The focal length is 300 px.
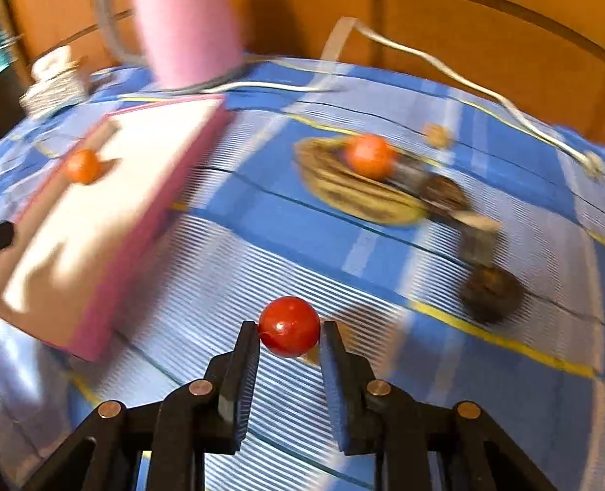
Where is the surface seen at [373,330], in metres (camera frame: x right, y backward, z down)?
(0.041, -0.166, 0.049)

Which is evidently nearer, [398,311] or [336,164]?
[398,311]

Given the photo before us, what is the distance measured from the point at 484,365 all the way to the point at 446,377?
0.091ft

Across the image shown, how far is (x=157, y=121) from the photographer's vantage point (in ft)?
1.084

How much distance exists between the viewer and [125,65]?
24.20 inches

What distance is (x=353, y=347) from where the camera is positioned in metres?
0.160

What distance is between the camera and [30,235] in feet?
0.738

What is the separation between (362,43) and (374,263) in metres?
0.400

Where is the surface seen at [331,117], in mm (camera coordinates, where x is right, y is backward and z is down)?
(32, -307, -138)

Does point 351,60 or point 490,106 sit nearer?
point 490,106

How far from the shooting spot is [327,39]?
1.377ft

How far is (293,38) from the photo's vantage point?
0.441m

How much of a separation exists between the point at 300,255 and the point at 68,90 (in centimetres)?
70.2

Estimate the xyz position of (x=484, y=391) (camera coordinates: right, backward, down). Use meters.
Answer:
(0.105, -0.136, 0.083)

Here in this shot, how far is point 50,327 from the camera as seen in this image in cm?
16.3

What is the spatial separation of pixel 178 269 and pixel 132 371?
7.5 cm

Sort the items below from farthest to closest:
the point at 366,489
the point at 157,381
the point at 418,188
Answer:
the point at 418,188, the point at 157,381, the point at 366,489

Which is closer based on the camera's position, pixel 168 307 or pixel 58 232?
pixel 168 307

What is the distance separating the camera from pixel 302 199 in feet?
0.764

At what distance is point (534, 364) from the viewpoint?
0.141m

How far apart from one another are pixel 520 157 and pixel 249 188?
294mm

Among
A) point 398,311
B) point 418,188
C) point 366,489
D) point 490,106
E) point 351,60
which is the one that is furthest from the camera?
point 351,60

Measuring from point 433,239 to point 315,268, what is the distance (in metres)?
0.091
